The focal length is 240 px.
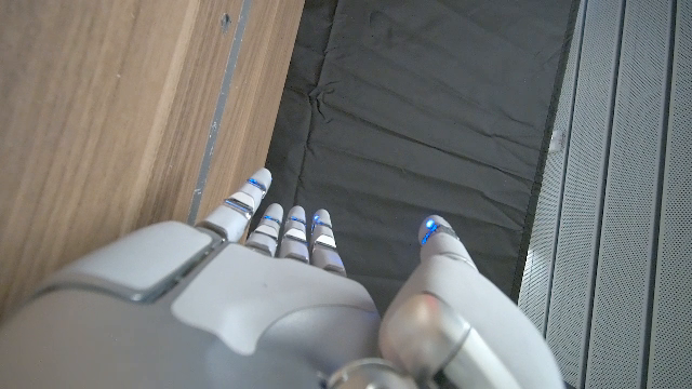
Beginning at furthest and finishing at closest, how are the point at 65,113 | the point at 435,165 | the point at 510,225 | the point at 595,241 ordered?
the point at 595,241 > the point at 510,225 > the point at 435,165 > the point at 65,113

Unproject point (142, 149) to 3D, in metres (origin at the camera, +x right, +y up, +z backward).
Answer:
(-0.124, 0.029, -0.149)

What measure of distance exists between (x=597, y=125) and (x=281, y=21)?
1.744 metres

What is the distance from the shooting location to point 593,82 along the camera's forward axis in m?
1.364

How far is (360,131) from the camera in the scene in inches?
25.52

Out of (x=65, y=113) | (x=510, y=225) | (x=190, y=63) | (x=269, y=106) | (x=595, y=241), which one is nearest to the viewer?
(x=65, y=113)

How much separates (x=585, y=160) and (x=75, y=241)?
6.298 feet

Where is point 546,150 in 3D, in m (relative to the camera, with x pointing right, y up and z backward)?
(0.682, 0.153, -0.796)

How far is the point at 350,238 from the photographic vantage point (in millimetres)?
639

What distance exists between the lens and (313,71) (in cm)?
61.6

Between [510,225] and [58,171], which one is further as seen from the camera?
[510,225]

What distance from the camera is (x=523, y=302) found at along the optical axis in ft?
4.863

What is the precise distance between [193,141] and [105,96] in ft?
0.287

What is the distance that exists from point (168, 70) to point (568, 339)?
181.8 cm

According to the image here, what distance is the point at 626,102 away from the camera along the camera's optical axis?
119.8cm

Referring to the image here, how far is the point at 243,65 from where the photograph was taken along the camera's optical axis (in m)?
0.275

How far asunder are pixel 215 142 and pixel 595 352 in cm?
172.9

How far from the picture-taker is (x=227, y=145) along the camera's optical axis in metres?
0.280

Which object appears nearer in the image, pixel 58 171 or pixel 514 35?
pixel 58 171

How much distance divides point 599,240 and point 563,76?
872mm

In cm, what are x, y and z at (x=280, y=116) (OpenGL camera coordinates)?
(-14.8, 19.0, -58.4)

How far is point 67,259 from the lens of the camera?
0.117 metres

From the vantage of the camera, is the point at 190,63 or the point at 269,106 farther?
the point at 269,106
